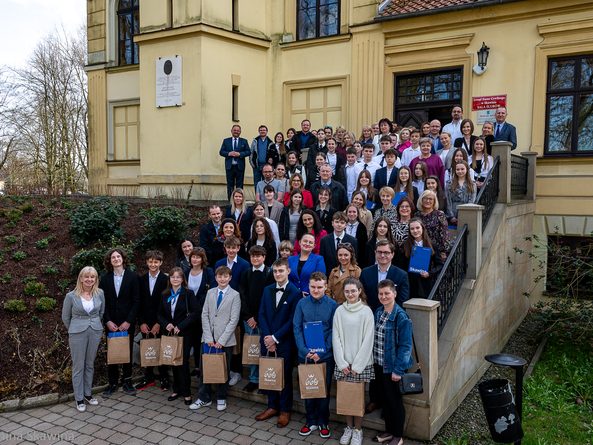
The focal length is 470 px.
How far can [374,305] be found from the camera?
5.61m

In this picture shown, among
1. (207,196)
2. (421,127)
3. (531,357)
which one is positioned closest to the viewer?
(531,357)

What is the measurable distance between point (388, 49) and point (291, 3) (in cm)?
358

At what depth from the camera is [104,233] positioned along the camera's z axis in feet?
31.8

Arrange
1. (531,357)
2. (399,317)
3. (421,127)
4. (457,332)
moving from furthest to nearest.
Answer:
(421,127) > (531,357) > (457,332) > (399,317)

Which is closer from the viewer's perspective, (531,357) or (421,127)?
(531,357)

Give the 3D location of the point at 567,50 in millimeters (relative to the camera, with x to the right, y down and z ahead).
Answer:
(6353, -4031, 10995)

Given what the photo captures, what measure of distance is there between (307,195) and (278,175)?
1.42 meters

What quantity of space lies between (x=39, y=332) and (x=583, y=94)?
12235mm

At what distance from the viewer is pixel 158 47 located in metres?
13.9

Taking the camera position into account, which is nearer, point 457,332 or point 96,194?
point 457,332

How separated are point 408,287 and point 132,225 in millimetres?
7077

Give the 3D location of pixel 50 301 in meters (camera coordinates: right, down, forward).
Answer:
(-4.07, 1.31, 7.82)

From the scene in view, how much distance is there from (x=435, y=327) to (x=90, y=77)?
1597cm

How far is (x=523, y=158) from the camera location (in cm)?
959

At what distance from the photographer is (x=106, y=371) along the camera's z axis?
22.7 feet

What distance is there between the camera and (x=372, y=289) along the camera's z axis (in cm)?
558

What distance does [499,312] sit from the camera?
812 centimetres

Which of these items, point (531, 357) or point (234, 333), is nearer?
point (234, 333)

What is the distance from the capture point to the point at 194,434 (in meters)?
5.32

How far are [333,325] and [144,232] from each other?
6.28 meters

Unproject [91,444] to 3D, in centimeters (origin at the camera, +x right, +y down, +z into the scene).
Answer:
(-222, 241, 511)

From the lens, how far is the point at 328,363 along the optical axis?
17.4 ft
